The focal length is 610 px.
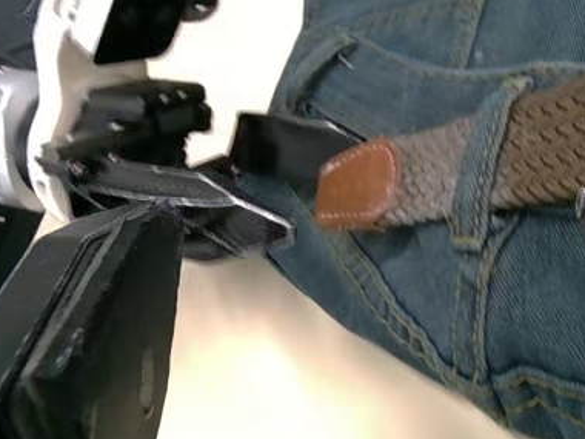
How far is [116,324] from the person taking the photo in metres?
0.07

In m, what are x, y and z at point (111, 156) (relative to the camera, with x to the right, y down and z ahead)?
(-0.065, -0.023, 0.224)

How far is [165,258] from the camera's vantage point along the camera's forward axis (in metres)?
0.09

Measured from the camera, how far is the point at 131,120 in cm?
23.6

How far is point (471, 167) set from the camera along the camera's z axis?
182mm

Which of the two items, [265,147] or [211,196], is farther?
[265,147]

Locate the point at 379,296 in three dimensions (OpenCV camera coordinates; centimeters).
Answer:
(3.1, 2.7, 21.8)

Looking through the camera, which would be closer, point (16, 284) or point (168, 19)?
point (16, 284)

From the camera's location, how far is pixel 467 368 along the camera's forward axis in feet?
0.58

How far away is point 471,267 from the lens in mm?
178

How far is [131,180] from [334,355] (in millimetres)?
111

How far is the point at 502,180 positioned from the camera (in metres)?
0.17

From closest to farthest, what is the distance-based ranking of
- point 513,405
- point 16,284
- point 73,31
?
point 16,284
point 513,405
point 73,31

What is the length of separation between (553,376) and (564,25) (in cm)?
12.6

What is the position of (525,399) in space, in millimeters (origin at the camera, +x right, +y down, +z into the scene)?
(63, 49, 161)

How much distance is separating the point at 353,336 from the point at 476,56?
0.13 meters

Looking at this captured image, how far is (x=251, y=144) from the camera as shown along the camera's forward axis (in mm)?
265

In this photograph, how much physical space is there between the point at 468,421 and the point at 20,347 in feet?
0.53

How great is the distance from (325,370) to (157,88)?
0.440 ft

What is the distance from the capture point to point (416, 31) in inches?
11.42

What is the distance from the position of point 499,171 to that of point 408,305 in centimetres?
5.7

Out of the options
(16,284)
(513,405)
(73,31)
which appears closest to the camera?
(16,284)

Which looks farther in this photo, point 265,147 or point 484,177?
point 265,147
